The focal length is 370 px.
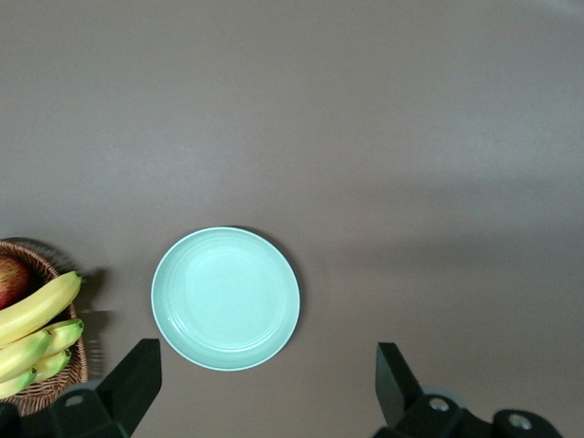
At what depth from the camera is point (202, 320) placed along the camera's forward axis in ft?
1.678

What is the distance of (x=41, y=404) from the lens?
1.736 ft

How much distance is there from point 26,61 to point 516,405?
0.817 meters

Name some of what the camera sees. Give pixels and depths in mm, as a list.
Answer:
- apple (2,282): 448 mm

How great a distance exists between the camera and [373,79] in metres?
0.469

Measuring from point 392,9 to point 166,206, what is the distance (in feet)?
1.269

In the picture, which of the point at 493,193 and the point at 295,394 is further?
the point at 295,394

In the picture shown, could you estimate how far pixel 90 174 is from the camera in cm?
49.7

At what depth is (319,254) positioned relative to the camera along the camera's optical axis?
499 millimetres

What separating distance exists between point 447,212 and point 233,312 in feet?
1.046

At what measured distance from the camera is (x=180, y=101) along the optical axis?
481 mm

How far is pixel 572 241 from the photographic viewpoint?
48.4cm

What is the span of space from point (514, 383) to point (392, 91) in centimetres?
43.8

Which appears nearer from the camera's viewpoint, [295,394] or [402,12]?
[402,12]

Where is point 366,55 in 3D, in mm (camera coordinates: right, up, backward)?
(94, 207, -466)

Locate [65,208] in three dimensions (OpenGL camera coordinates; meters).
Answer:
(-0.312, 0.015, -0.503)

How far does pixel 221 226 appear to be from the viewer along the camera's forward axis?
0.499 metres
